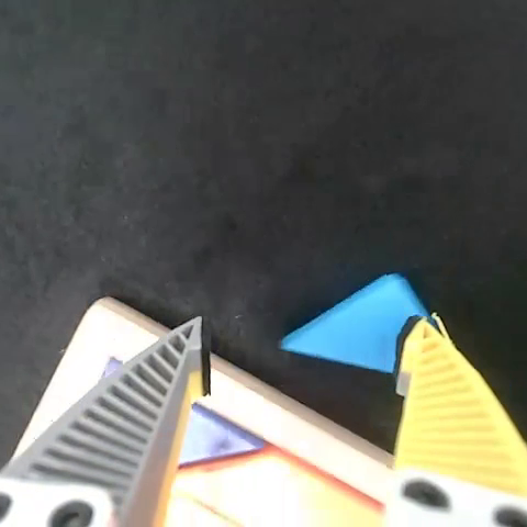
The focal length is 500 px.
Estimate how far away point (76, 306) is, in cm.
14.2
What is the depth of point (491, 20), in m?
0.116
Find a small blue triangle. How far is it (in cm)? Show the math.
Position in the image: (355, 331)
Edges: (338, 303), (381, 371)
Span in pixels = sqrt((381 - 338)**2 + (371 - 303)**2) = 80 px
Real span ~ 2.2 cm
Depth = focal length * real span / span in pixels = 500 * 2.2 / 80 = 13.8 cm
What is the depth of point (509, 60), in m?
0.117
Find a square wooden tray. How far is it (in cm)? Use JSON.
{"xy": [301, 429], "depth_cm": 13.9}
